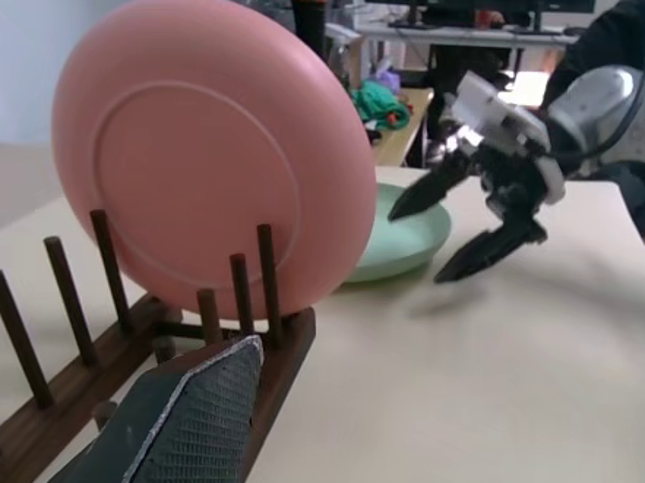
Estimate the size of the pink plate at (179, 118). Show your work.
Real size ≈ 18.2 cm
Endpoints: (96, 26), (334, 289)
Apparent size = √((334 − 96)² + (289 − 26)²) = 355 px
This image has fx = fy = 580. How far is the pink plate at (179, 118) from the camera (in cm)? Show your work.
Distance from the camera = focal length × real size / apparent size = 580 × 18.2 / 355 = 29.7 cm
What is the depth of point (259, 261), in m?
0.33
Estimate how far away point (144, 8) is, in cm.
27.4
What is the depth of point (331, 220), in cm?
31.7
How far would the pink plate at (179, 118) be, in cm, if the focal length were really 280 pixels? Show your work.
Distance from the camera = focal length × real size / apparent size = 280 × 18.2 / 355 = 14.4 cm
